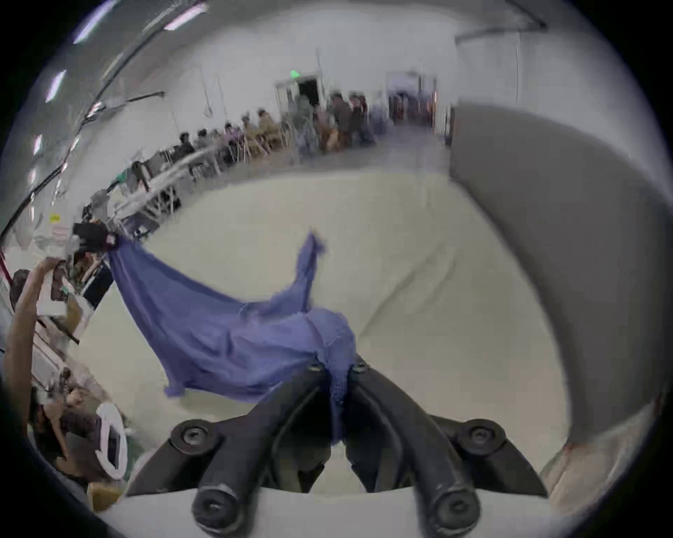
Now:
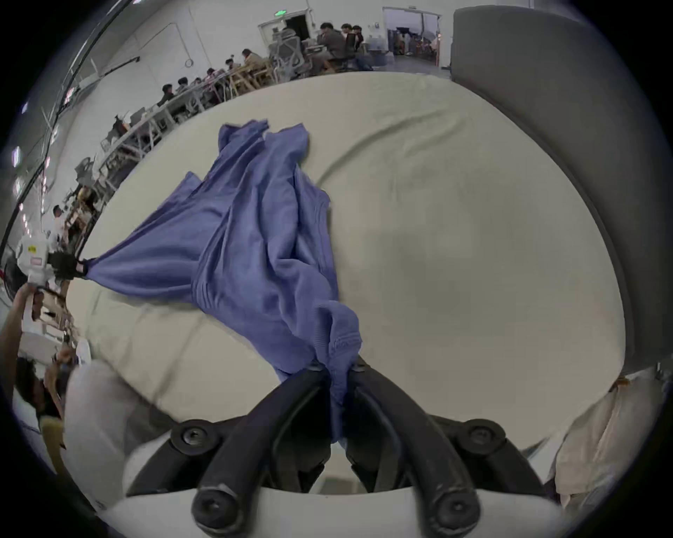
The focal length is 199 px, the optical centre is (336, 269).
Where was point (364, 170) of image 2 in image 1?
[378, 346]
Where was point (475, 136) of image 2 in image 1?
[464, 285]
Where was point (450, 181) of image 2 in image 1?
[435, 352]
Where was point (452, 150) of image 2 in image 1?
[442, 314]
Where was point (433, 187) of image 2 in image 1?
[422, 360]
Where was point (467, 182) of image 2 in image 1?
[447, 349]
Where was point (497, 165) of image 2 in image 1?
[475, 321]
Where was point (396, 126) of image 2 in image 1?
[402, 287]
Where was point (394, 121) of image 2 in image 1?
[401, 278]
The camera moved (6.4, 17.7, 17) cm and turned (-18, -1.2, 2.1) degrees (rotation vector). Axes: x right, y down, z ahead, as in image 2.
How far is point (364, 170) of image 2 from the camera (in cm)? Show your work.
In image 1: (378, 346)
Lens distortion: too large to triangulate
Depth by eye ≈ 26.9 cm
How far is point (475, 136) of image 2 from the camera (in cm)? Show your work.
In image 1: (464, 285)
Lens distortion: too large to triangulate
Depth by eye ≈ 30.6 cm
